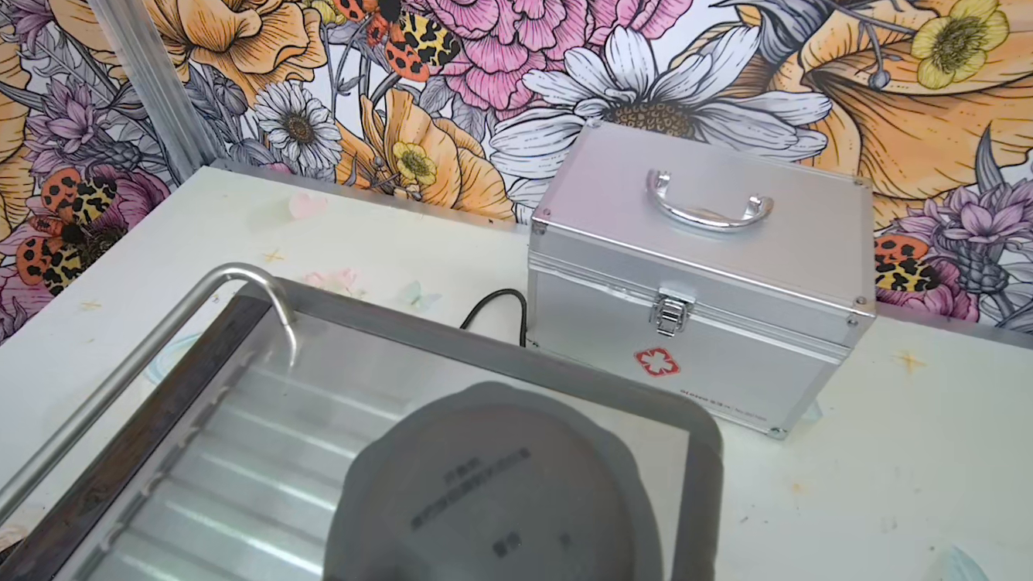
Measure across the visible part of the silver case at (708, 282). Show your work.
Actual size ≈ 25.4 cm
Edges: (530, 241), (871, 320)
Apparent size = √((871 − 530)² + (320 − 241)²) = 350 px
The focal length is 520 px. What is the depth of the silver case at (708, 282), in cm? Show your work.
Distance from the camera = focal length × actual size / apparent size = 520 × 25.4 / 350 = 37.7 cm
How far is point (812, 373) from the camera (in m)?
0.410
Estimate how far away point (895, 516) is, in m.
0.430
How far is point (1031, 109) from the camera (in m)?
0.430
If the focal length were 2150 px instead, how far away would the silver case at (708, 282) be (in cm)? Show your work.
Distance from the camera = focal length × actual size / apparent size = 2150 × 25.4 / 350 = 156.0 cm
